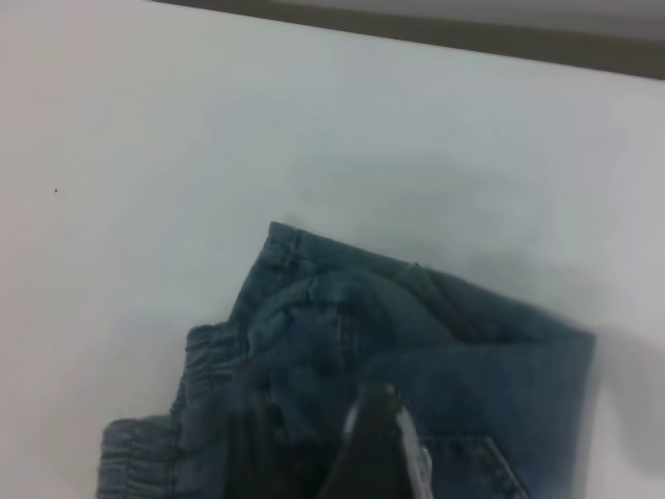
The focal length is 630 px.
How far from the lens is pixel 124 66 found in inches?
19.74

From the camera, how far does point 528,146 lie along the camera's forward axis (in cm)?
34.9

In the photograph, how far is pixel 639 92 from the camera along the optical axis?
0.324m

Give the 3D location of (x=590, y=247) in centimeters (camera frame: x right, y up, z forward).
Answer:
(13.6, 0.4, 32.8)

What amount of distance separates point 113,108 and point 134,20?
2.83 inches

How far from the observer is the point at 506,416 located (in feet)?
1.040

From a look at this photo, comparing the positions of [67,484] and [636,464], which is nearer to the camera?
[636,464]

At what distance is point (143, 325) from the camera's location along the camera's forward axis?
0.461m

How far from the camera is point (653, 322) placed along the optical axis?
31.2cm

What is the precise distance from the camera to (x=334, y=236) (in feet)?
1.301

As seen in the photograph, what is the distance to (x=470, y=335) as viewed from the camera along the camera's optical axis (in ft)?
1.107

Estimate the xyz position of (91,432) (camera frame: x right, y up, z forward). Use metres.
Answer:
(-0.174, -0.132, 0.473)

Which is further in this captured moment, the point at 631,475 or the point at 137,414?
the point at 137,414

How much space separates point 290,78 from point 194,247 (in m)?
0.134

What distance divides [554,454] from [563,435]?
1.1 cm

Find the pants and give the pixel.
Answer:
(488, 352)

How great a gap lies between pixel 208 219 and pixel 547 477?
26.7 cm
